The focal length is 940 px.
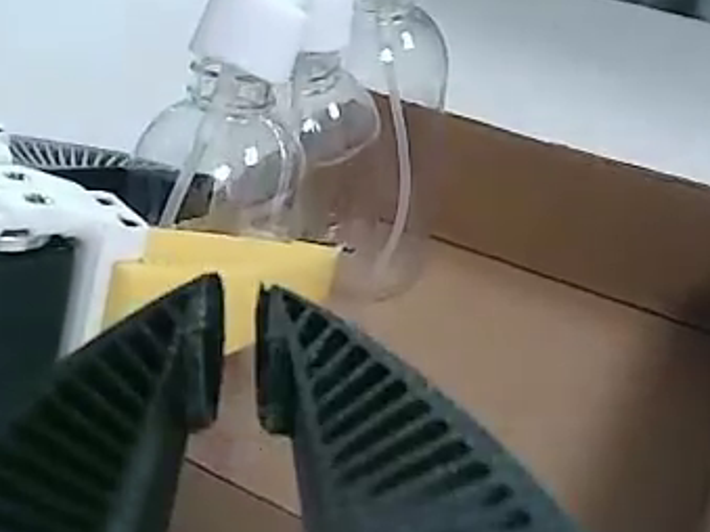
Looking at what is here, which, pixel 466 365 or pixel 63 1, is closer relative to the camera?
pixel 466 365

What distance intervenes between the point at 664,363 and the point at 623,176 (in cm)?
6.8

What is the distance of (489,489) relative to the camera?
9.9 cm

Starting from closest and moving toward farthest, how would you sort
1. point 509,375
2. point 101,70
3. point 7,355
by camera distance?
1. point 7,355
2. point 509,375
3. point 101,70

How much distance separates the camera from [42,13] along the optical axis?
51.0 centimetres

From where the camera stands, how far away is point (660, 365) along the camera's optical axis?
1.137 feet

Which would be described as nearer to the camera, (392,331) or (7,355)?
(7,355)

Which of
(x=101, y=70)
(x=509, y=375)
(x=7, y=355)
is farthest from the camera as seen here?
(x=101, y=70)

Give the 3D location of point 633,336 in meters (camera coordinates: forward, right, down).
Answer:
(0.356, 0.101, 0.025)

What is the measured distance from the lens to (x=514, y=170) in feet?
1.141

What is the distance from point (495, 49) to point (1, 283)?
39.1 centimetres

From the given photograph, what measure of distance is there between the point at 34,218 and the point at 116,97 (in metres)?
0.273

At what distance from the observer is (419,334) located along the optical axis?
0.348m

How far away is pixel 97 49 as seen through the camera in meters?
0.484

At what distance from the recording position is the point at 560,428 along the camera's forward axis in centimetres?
32.2

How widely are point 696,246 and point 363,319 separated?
4.65 inches

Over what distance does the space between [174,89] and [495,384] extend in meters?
0.230

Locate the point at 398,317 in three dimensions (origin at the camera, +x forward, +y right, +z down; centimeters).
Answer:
(35.5, 1.6, 1.9)

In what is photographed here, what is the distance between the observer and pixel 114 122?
430 millimetres

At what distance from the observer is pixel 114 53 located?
0.482m

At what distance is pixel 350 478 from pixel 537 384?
243mm

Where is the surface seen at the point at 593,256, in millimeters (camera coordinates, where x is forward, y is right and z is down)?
(357, 88, -4)
